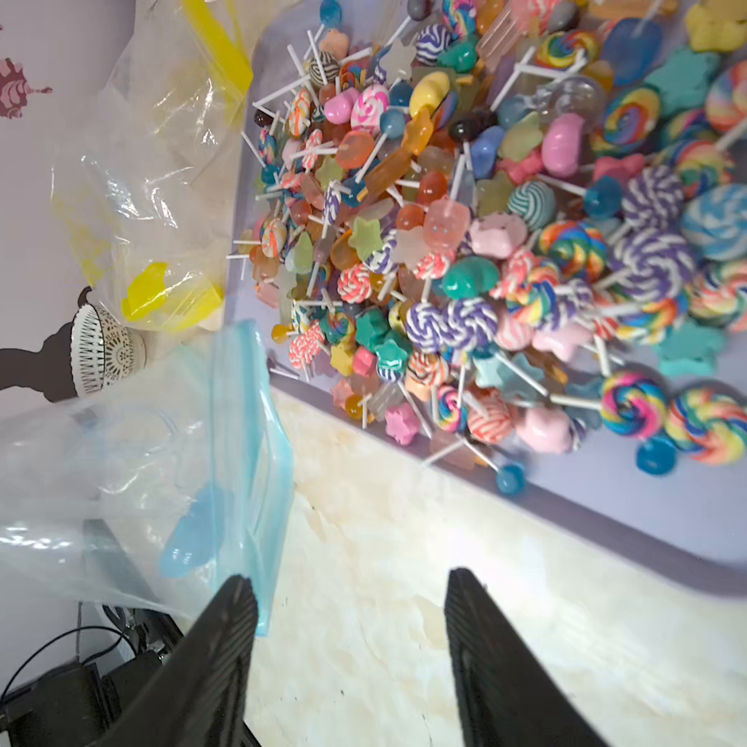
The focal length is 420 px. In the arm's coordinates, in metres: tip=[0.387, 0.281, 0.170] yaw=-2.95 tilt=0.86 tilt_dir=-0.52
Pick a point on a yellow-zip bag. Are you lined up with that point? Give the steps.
Yellow-zip bag: pixel (167, 193)
Where the gripper would land if it went straight down: (555, 485)
Offset right in the image ~ -0.337 m
Offset up in the image ~ 0.219 m
Image right, in the arm's axes = (cos(yaw), sin(yaw)) = (cos(-2.95), sin(-2.95)) = (-0.982, -0.190)
Image up, in the arm's axes = (-sin(yaw), cos(yaw)) = (0.190, -0.982)
Move = offset right * image right + offset up * image up = -0.337 * (-0.982, -0.190) + 0.219 * (0.190, -0.982) = (0.373, -0.151) m
New position = tip + move = (0.387, 0.281) + (0.373, -0.151) = (0.760, 0.130) m
Distance to move = sqrt(0.373**2 + (-0.151)**2) = 0.402 m
Lined up (within 0.02 m)? 0.402 >= 0.02, so no
